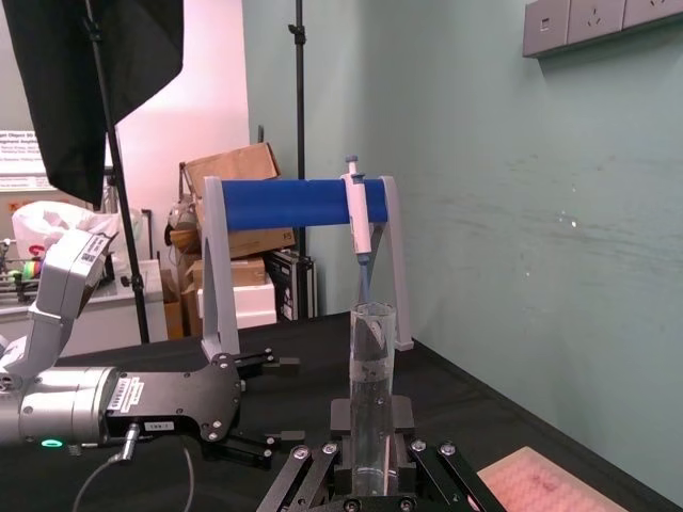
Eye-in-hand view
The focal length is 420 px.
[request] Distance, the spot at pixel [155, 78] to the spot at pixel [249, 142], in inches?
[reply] 59.0 in.
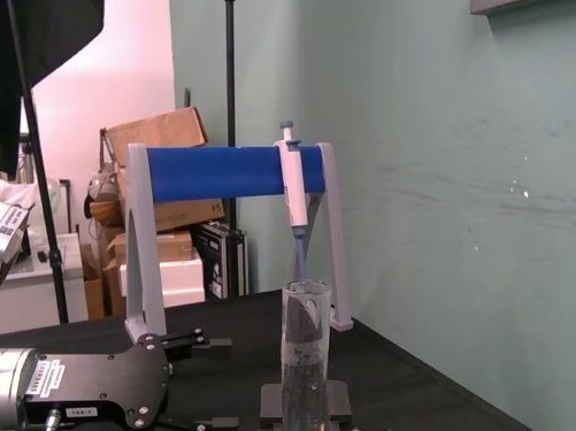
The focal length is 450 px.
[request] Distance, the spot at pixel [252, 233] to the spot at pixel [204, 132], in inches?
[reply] 17.6 in.
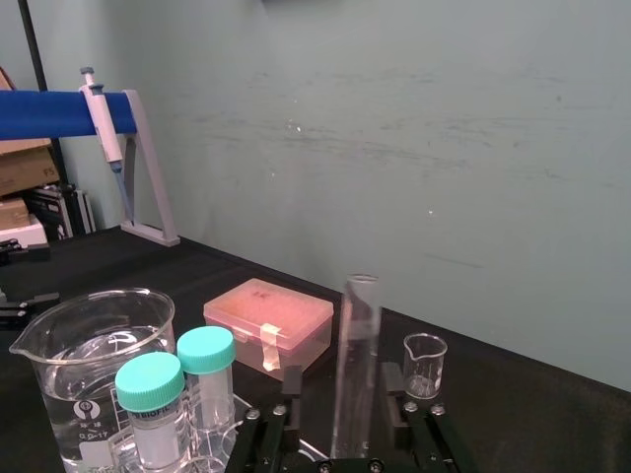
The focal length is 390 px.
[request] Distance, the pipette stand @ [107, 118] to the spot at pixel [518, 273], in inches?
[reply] 28.8 in.
